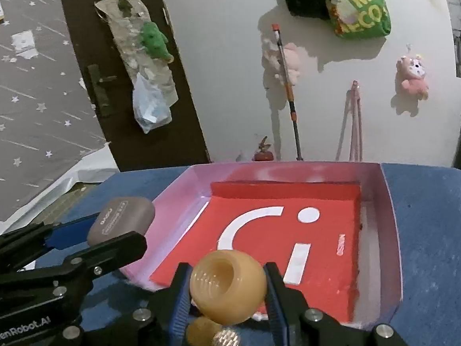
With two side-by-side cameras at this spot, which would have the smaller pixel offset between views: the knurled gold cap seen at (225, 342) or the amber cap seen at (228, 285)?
the knurled gold cap
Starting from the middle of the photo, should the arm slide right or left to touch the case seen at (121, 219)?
left
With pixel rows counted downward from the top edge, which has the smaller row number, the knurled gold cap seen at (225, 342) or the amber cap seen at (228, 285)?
the amber cap
